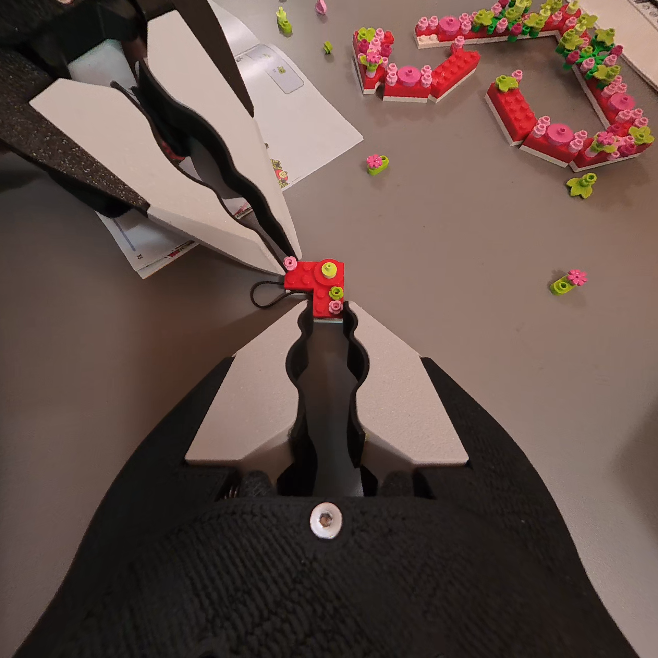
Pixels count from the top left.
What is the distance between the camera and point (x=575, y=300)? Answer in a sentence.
That's 15.9 centimetres.

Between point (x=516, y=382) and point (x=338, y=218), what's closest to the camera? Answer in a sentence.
Point (x=516, y=382) is closest.

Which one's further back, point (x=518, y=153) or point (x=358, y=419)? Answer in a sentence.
Point (x=518, y=153) sits farther back.

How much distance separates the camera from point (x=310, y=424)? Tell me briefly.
Roughly 13.8 centimetres.

